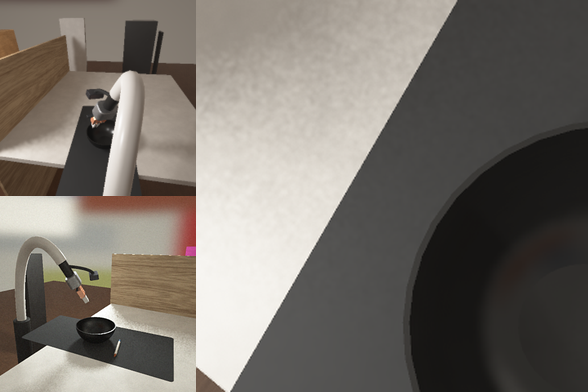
The actual distance between the surface at (204, 181) and the surface at (498, 197) is close to 21.0 centimetres.
The extra depth of the surface at (271, 95) over the surface at (298, 281) is 4.7 centimetres.
The range from the camera to the surface at (498, 197) is 24.1 centimetres.
The distance from the camera to the surface at (204, 181) is 33.5 centimetres.
